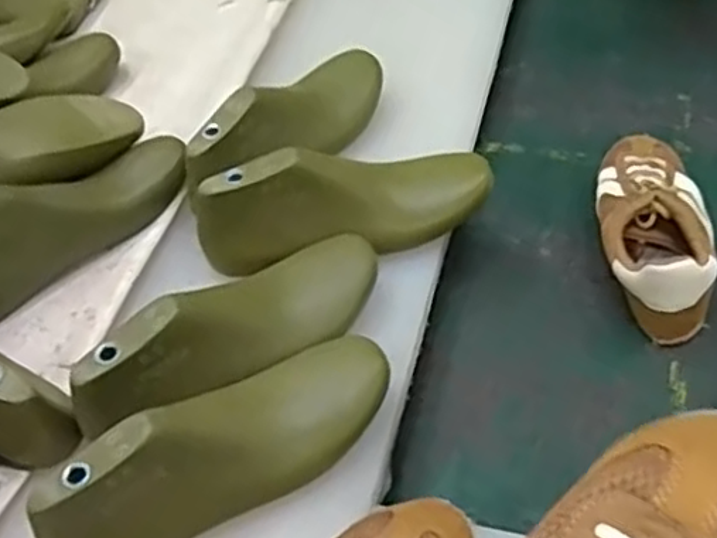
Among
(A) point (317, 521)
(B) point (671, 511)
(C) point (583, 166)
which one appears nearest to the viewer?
(B) point (671, 511)

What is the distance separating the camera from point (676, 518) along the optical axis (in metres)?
0.244

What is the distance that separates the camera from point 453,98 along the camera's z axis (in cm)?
80.6

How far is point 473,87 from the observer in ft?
2.697

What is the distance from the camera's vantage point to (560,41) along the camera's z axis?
3.132ft

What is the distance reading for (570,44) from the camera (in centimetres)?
94.7

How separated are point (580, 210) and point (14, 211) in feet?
1.582

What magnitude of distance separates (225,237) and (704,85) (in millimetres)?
546

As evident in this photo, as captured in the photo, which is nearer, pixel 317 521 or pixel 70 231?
pixel 317 521

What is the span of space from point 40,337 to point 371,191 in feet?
0.915

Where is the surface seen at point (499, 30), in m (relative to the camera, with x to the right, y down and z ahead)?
(0.152, -0.253, 0.884)

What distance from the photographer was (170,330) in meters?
0.538

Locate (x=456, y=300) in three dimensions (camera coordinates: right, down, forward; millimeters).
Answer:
(83, 27, 692)

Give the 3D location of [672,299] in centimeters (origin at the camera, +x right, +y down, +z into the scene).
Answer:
(24.3, 2.4, 62.6)

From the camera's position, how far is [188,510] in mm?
506

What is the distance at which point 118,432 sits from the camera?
1.574 ft

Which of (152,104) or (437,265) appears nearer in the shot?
(437,265)

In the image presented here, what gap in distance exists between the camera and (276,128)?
708mm

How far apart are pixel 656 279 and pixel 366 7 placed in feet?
1.538

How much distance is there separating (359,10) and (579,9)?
275mm

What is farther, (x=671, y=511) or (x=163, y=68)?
(x=163, y=68)

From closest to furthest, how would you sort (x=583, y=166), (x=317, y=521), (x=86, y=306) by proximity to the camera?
(x=317, y=521), (x=86, y=306), (x=583, y=166)

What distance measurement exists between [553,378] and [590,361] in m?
0.034
